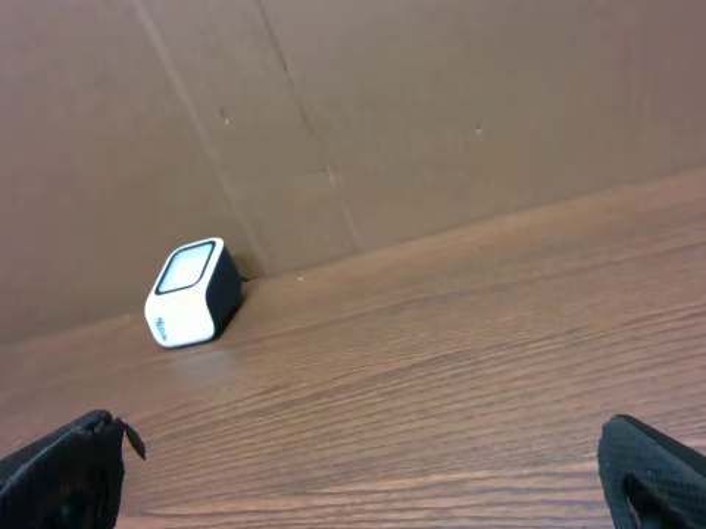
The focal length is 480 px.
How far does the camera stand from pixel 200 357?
56.1cm

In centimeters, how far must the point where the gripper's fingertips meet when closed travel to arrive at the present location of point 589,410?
26.3

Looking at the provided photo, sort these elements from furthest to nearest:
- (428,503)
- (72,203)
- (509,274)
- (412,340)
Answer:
(72,203) → (509,274) → (412,340) → (428,503)

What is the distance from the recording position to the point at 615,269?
42.3 centimetres

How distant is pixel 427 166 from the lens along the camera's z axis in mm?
593

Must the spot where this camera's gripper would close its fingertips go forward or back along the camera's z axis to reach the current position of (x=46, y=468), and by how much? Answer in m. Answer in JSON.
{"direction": "back", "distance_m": 0.020}

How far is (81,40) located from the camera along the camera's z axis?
23.44 inches

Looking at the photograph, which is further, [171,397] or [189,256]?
[189,256]

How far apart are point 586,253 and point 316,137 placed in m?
0.342

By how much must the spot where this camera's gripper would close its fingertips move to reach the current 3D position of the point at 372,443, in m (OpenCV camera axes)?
(0.011, 0.096, 0.253)

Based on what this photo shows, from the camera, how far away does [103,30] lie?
1.916 feet

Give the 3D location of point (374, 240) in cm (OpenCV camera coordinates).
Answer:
(3.0, -3.3, 65.3)

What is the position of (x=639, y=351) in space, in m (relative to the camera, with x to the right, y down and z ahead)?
(0.204, 0.063, 0.330)

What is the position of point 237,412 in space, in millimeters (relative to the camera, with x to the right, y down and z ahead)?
(-105, 136, 441)

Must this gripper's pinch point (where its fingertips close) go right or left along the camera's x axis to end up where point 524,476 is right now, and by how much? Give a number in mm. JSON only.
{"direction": "right", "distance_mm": 98}

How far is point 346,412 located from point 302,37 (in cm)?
41.6

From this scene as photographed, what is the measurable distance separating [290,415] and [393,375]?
0.094 m

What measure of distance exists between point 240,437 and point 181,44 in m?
0.456

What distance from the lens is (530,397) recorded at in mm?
330

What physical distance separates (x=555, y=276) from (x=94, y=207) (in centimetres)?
63.6

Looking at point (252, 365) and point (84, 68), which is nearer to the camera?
point (252, 365)

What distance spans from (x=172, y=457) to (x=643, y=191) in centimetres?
56.1

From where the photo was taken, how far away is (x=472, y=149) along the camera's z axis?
1.880ft

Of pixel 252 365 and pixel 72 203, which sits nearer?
pixel 252 365

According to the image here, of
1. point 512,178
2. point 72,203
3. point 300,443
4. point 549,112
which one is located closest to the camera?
point 300,443

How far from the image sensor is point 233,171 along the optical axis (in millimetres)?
643

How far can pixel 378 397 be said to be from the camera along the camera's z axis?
0.388 metres
